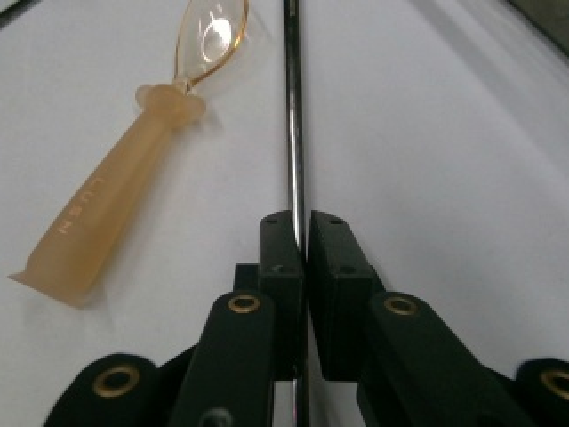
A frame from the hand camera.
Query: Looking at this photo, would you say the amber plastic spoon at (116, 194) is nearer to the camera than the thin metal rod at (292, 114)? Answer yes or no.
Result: Yes.
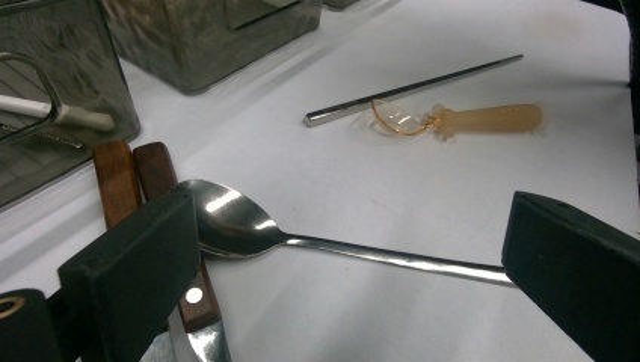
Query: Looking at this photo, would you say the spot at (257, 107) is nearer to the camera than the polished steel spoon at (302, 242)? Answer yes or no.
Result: No.
